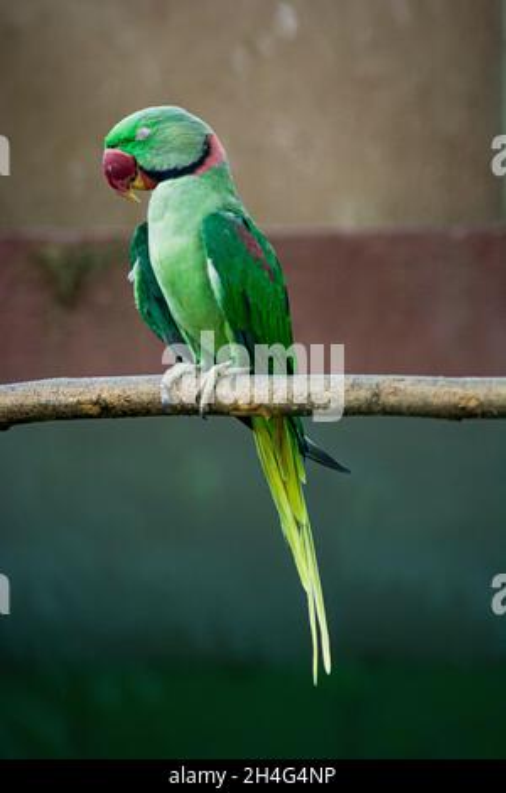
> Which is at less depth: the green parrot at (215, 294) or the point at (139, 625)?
green parrot at (215, 294)
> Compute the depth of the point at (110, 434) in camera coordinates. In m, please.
2.15
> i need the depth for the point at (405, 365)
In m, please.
2.11
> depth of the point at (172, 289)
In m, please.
1.68
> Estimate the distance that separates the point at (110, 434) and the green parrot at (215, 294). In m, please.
0.52
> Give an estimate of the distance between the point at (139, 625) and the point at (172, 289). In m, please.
0.54
